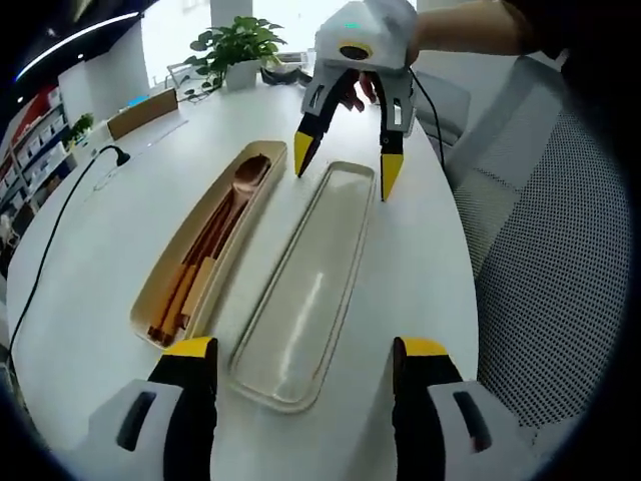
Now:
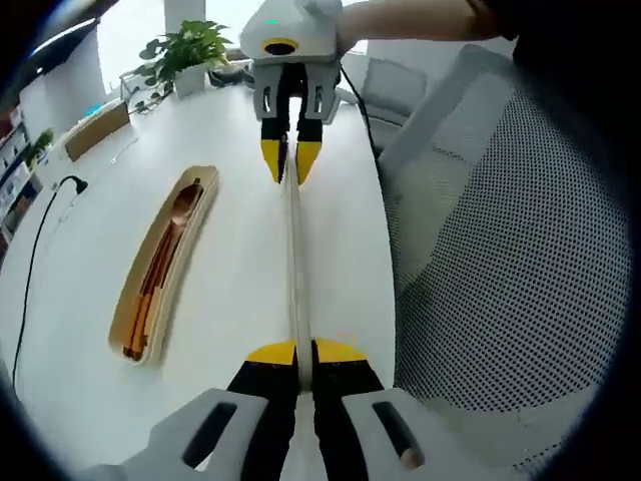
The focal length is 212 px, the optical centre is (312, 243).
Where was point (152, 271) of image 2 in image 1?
[203, 239]
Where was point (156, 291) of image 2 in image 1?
[206, 262]
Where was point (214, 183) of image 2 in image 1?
[282, 160]
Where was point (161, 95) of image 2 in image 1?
[211, 87]
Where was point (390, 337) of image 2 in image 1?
[473, 333]
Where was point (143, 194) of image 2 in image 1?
[195, 167]
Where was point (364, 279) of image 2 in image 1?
[448, 270]
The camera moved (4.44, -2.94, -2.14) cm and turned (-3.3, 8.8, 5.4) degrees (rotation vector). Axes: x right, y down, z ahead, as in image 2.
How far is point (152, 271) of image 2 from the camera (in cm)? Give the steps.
Same point in image 1: (203, 239)
Lens distortion: too large to triangulate
Estimated depth ≈ 16.3 cm
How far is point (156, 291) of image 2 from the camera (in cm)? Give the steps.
Same point in image 1: (206, 262)
Lens distortion: too large to triangulate
Estimated depth ≈ 15.2 cm
